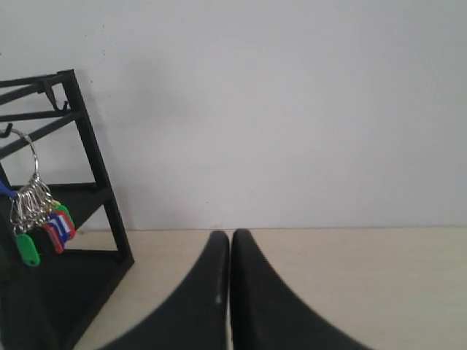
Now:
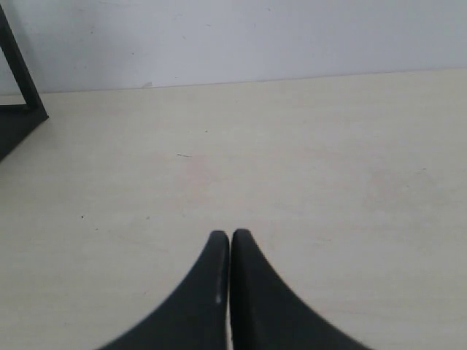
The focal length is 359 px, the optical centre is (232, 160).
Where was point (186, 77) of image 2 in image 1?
[251, 221]
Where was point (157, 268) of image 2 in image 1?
out of view
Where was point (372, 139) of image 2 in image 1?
[435, 317]
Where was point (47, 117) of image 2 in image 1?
[134, 262]
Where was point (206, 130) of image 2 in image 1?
hidden
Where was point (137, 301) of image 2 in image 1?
out of view
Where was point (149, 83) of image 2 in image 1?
[219, 224]
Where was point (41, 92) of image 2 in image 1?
[127, 229]
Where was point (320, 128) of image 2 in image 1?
[383, 296]
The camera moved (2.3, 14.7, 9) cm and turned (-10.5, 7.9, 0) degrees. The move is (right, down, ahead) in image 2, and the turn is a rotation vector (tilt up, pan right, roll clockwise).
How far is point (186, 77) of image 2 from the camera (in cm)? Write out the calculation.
Match in image 1: (251, 221)
Lens distortion: small
With the camera's turn undone = (251, 221) rotated by (10.5, -7.9, 0) degrees = (201, 155)
Parallax in y = 155 - 77 = 78 px
Pixels from centre = 155 - 160 = -5 px
Depth = (focal length × move down - pixels from centre × move ahead) / parallax = (359 × 14.7 - (-5) × 9) / 78 = (5277.3 - (-45)) / 78 = 5322.3 / 78 = 68.2 cm
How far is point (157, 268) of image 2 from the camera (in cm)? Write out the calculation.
Match in image 1: out of view, so can't triangulate
Estimated depth ≈ 33.4 cm
